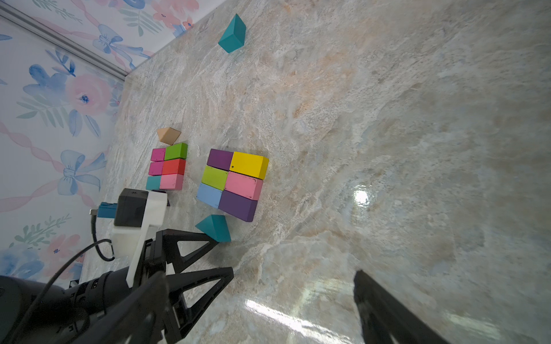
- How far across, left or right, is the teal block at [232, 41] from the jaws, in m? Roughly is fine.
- Roughly 0.06 m to the left for the teal block at [232, 41].
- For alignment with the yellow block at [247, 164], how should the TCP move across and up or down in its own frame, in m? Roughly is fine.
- To line the gripper up with the yellow block at [247, 164] in its own frame, it should move 0.03 m to the left and 0.03 m down.
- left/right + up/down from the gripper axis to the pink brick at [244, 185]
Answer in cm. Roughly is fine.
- Aligning the claw with the pink brick at [244, 185] in the gripper's frame takes 3 cm to the left and 6 cm down.
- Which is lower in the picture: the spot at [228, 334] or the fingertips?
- The spot at [228, 334] is lower in the picture.
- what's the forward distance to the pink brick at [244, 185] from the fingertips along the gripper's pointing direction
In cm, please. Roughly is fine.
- It's 18 cm.
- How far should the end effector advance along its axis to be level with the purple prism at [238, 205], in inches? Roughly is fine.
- Approx. 7 in.
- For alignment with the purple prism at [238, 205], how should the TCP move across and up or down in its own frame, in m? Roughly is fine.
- The in-plane displacement from the gripper axis to the purple prism at [238, 205] amounts to 0.04 m to the left and 0.08 m down.
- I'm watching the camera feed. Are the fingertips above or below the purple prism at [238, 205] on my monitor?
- The fingertips appear below the purple prism at [238, 205] in the photo.
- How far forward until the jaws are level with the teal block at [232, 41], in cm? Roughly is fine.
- Roughly 37 cm.
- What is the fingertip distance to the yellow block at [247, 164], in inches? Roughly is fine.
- Around 8 in, I'd say.
